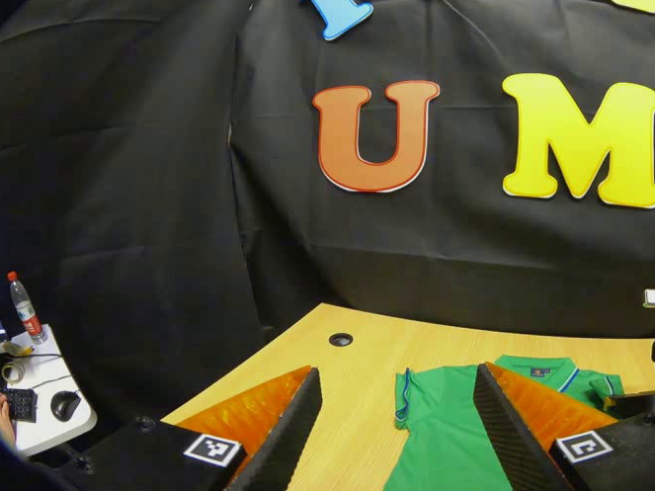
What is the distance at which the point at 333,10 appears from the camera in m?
0.685

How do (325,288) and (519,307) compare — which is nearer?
(519,307)

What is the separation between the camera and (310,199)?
80.9cm

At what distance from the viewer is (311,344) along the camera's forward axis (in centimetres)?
65.6

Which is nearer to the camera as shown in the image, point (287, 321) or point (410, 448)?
point (410, 448)

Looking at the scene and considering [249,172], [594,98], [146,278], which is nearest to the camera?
[594,98]

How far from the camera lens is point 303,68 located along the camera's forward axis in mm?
767

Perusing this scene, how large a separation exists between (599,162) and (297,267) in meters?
0.794

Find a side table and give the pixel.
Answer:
(44,421)

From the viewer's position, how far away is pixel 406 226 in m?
0.684

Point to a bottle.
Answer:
(25, 308)

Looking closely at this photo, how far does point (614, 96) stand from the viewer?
1.204 feet

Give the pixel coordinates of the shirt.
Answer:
[445, 485]

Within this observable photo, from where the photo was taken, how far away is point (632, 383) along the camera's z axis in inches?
12.14

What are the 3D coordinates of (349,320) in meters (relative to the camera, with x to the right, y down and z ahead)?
(0.048, 0.206, 0.746)

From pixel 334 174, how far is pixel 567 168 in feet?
1.745

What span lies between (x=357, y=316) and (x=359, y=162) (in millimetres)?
424

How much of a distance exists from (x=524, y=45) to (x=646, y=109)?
314 millimetres

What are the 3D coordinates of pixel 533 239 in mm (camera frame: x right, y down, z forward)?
(409, -14, 534)

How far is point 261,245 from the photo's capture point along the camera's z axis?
2.992 feet
